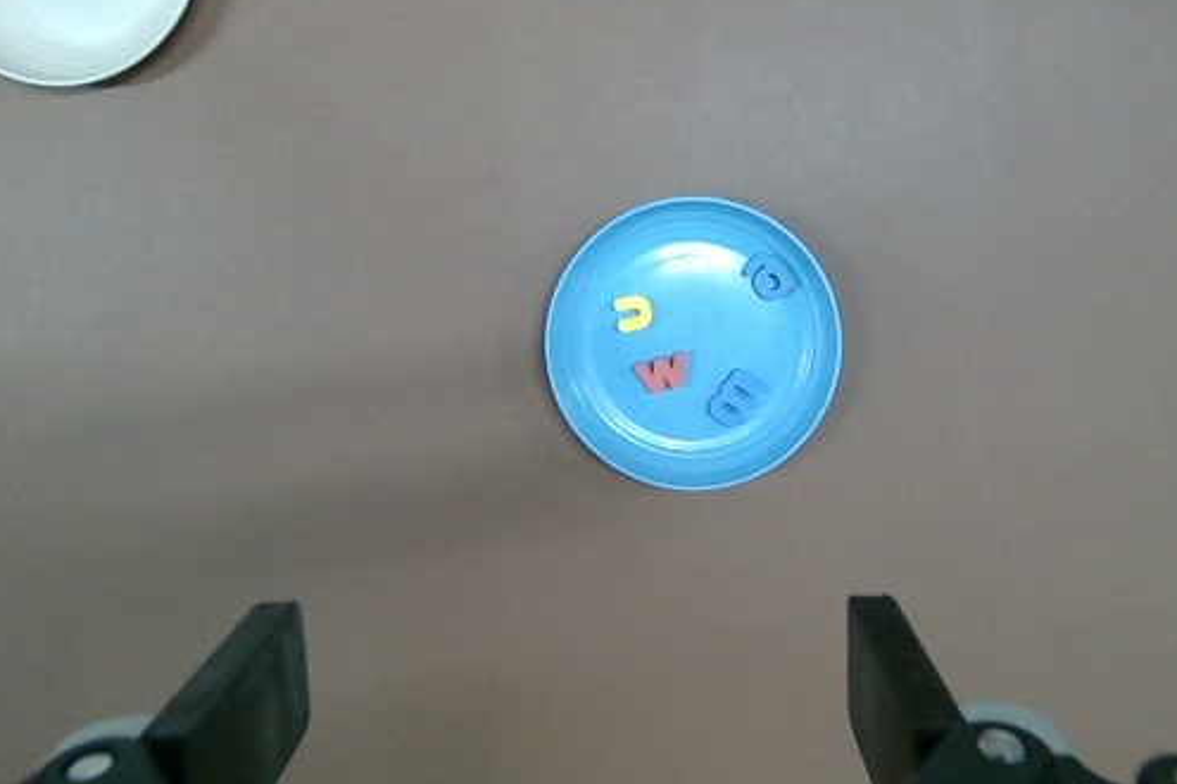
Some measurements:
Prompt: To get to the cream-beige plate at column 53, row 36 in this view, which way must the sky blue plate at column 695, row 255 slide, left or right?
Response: left

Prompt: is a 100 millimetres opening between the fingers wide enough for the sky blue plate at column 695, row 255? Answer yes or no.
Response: no

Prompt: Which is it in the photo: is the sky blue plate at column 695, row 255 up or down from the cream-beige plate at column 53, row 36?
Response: down

